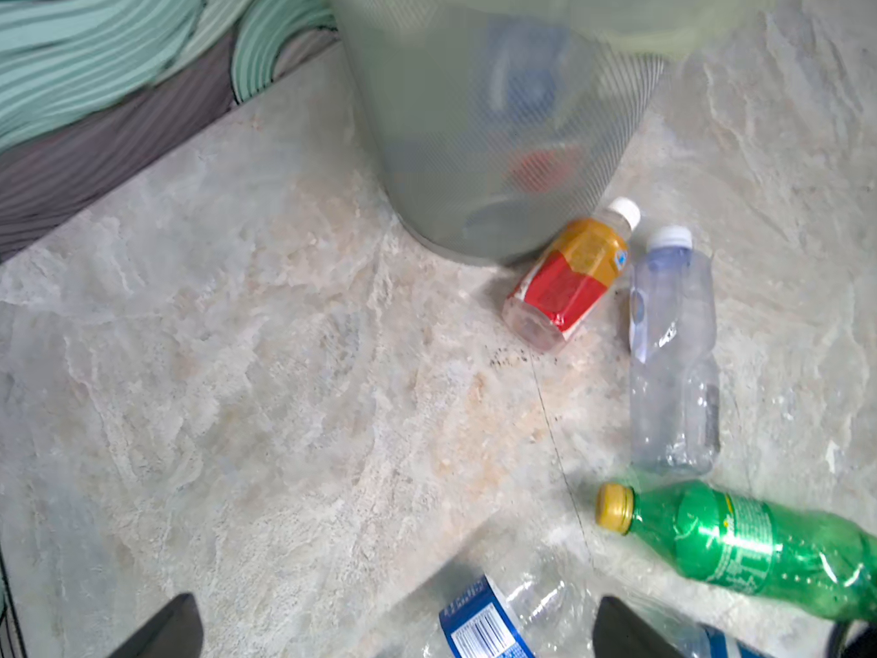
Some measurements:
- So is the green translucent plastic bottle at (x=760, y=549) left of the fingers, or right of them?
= right
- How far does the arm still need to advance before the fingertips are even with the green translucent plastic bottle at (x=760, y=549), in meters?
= 0.129
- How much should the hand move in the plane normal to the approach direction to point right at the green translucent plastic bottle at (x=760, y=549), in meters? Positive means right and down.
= 0.227, 0.132
